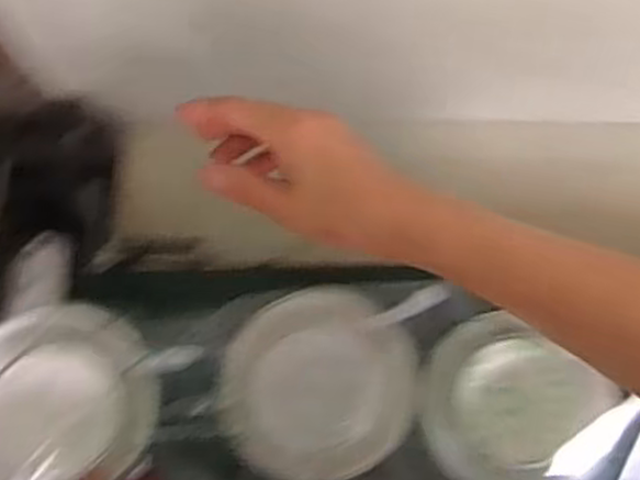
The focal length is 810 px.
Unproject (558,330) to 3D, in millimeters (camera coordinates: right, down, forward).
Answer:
(123, 47, 411)

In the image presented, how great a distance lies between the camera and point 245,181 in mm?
435

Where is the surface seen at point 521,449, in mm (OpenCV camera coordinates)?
(116, 121, 460)

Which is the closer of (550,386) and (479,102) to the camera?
(550,386)

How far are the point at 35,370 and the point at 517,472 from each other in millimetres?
291

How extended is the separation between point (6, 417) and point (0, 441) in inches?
0.54

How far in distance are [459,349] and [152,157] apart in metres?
0.303

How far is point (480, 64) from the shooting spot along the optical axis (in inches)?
24.62

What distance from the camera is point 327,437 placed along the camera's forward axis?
47.9 cm

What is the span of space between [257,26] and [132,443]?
28.4 cm

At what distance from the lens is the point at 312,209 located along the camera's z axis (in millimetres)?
415

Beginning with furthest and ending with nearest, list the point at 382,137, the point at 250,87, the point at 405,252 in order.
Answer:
the point at 382,137 → the point at 250,87 → the point at 405,252

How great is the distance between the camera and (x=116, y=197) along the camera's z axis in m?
0.672

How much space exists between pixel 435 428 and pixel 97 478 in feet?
0.662

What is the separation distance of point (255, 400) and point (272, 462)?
4.2cm

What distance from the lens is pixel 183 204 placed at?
675 mm

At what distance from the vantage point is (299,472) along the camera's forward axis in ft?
1.529

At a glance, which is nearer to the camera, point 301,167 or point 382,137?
point 301,167

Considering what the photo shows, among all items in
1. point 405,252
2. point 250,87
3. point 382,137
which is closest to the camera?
point 405,252

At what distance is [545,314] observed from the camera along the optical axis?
409 millimetres

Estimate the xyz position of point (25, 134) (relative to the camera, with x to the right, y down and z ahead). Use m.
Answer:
(-0.237, -0.086, 0.690)

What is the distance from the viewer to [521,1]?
1.957 ft

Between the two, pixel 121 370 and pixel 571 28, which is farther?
pixel 571 28
